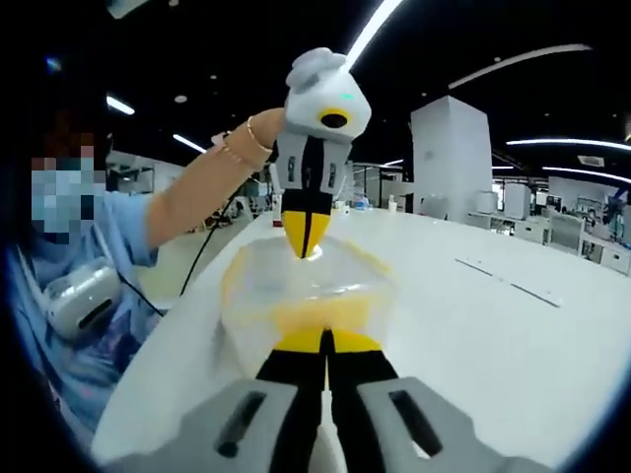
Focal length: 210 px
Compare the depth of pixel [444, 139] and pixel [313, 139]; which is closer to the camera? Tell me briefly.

Closer: pixel [313, 139]

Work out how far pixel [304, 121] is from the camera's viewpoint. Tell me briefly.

Roughly 0.159 metres.

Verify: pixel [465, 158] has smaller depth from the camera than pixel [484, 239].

no

